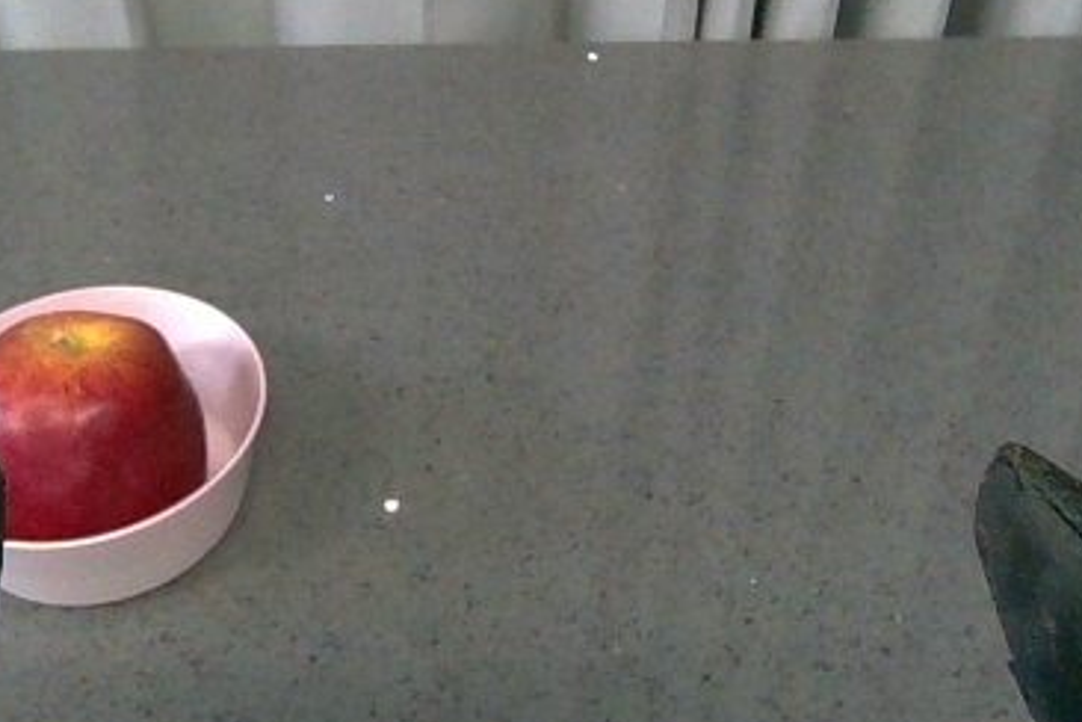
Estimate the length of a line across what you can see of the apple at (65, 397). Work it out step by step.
Real span ≈ 7.3 cm
Edges: (24, 319), (132, 523)
Apparent span = sqrt((132 - 24)^2 + (523 - 319)^2) = 231 px
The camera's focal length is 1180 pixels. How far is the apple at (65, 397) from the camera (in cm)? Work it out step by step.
Depth = focal length * real span / apparent span = 1180 * 7.3 / 231 = 37.3 cm
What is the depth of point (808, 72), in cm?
71.0
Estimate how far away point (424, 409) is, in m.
0.45
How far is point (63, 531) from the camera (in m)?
0.35
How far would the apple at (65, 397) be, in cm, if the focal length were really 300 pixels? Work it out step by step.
Depth = focal length * real span / apparent span = 300 * 7.3 / 231 = 9.5 cm
